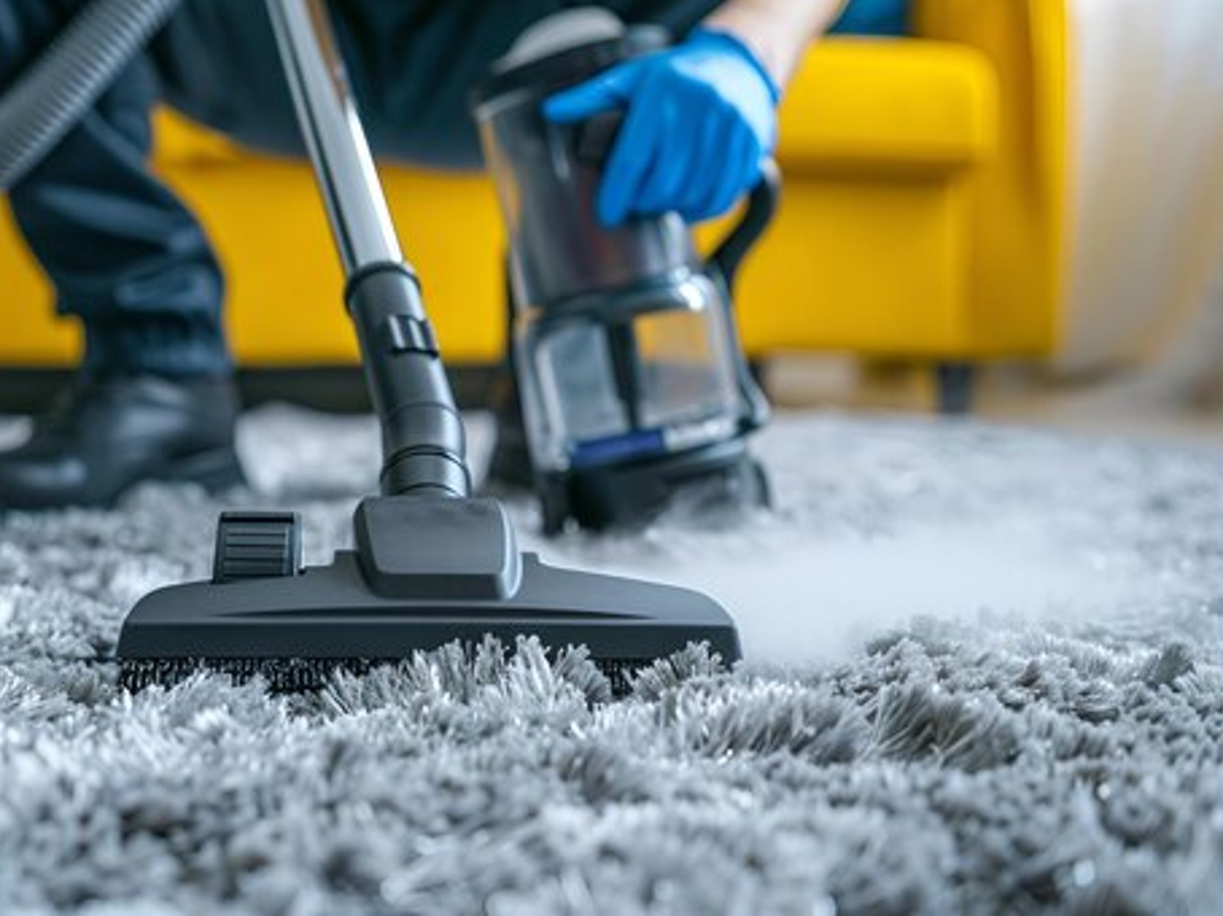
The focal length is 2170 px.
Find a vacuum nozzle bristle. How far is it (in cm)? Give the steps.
Position in the image: (319, 669)
Edge pixels: (119, 669), (653, 664)
Size in the image = sqrt((653 - 119)**2 + (669 - 664)**2) = 534 px
Actual size ~ 25.0 cm
Depth = focal length * actual size / size in the image = 2170 * 25.0 / 534 = 101.6 cm
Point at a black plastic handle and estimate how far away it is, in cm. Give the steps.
Position in the image: (747, 224)
Edge pixels: (720, 278), (777, 165)
Size in the image = sqrt((777 - 720)**2 + (278 - 165)**2) = 127 px
Actual size ~ 8.5 cm
Depth = focal length * actual size / size in the image = 2170 * 8.5 / 127 = 145.2 cm
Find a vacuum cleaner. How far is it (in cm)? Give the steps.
Position in the image: (615, 305)
Edge pixels: (540, 25), (664, 510)
Size in the image = sqrt((664 - 540)**2 + (510 - 25)**2) = 501 px
Actual size ~ 32.8 cm
Depth = focal length * actual size / size in the image = 2170 * 32.8 / 501 = 142.1 cm
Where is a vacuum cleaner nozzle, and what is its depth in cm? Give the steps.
Position in the image: (402, 602)
Edge pixels: (127, 618), (709, 602)
Size in the image = sqrt((709 - 127)**2 + (618 - 602)**2) = 582 px
Actual size ~ 27.4 cm
Depth = focal length * actual size / size in the image = 2170 * 27.4 / 582 = 102.2 cm
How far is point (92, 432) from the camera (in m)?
1.599
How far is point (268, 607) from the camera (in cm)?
100.7
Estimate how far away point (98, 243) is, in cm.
166.8
